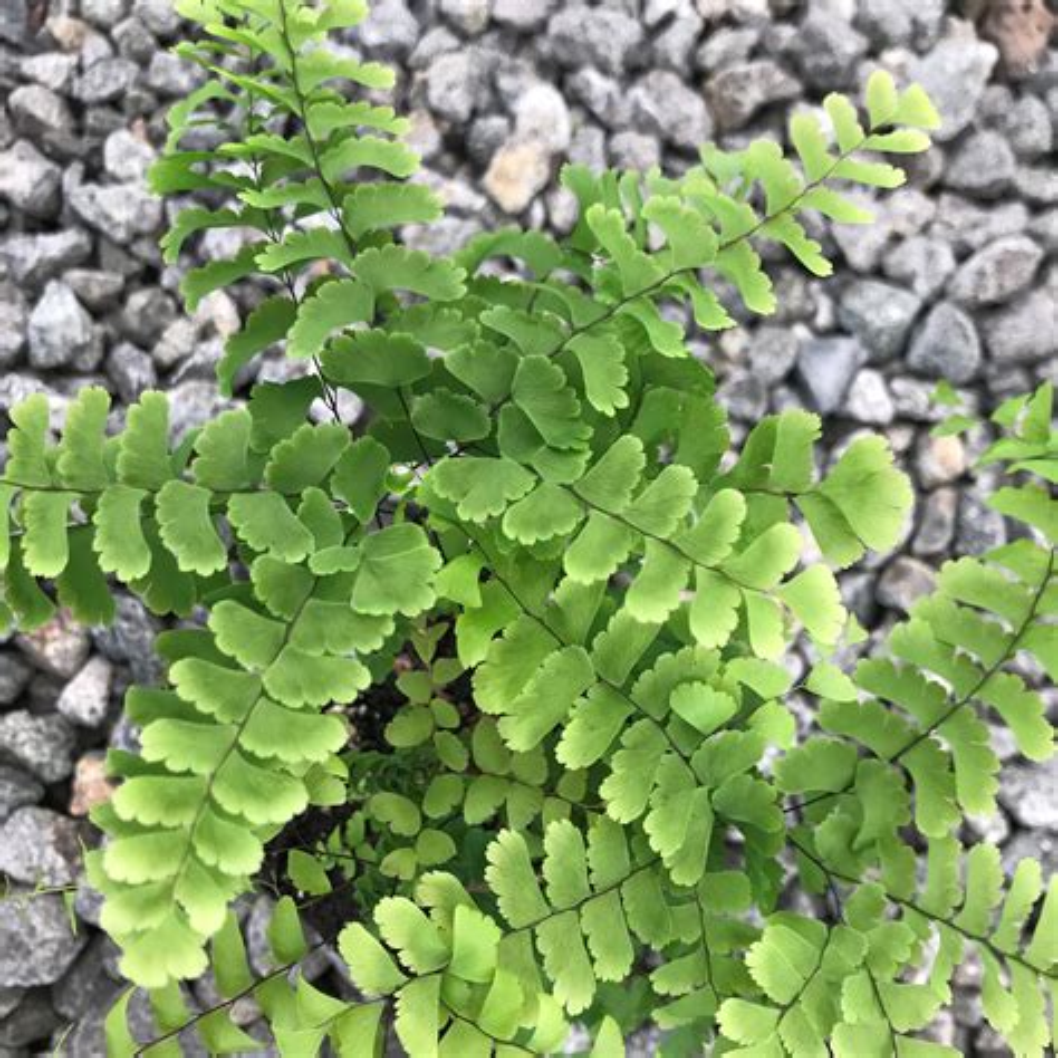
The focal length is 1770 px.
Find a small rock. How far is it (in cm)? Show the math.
Position in the image: (956, 79)
Endpoints: (943, 141), (965, 27)
Size in pixels = sqrt((965 - 943)^2 + (141 - 27)^2) = 116 px
True size ≈ 2.5 cm
Distance from the camera = focal length * true size / size in pixels = 1770 * 2.5 / 116 = 38.1 cm
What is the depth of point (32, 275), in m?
0.36
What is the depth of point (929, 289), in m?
0.38
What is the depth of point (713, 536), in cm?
26.4
